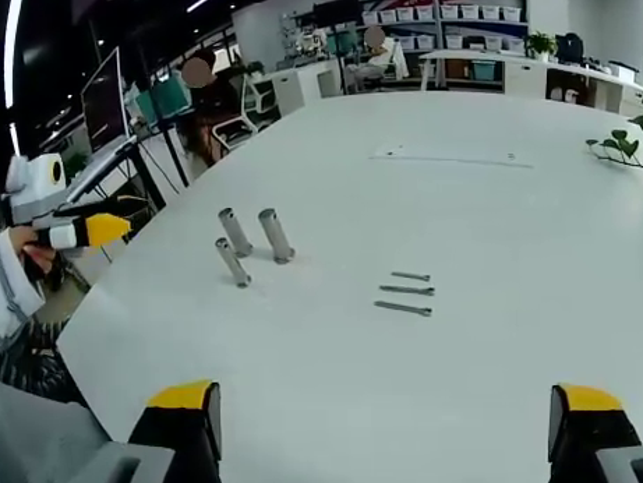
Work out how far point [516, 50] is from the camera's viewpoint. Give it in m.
It's 3.194 m away.
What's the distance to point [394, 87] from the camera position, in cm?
Maybe 390.3 cm.
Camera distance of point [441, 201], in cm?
Its depth is about 36.1 cm.
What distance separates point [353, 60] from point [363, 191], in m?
About 4.033 m.
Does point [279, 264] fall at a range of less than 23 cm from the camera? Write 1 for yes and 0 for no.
0
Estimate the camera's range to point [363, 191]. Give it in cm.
42.7 cm, roughly.
